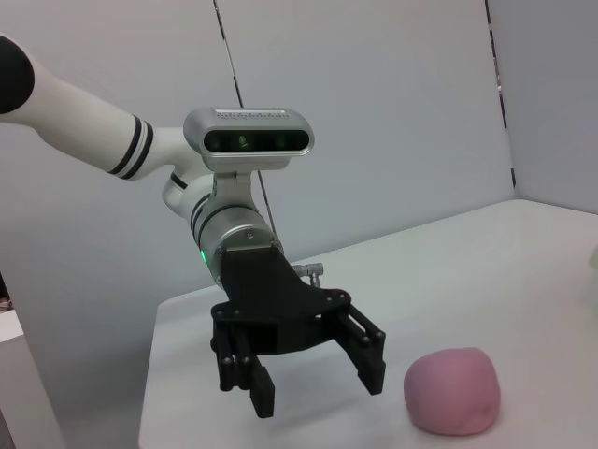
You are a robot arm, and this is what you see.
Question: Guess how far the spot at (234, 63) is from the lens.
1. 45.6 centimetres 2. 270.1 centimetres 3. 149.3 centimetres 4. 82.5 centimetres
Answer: 4

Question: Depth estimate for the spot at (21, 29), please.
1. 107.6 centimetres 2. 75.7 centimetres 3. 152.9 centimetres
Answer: 2

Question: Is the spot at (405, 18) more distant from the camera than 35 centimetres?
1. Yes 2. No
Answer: 1

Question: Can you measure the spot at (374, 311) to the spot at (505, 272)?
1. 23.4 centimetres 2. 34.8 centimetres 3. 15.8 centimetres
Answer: 3

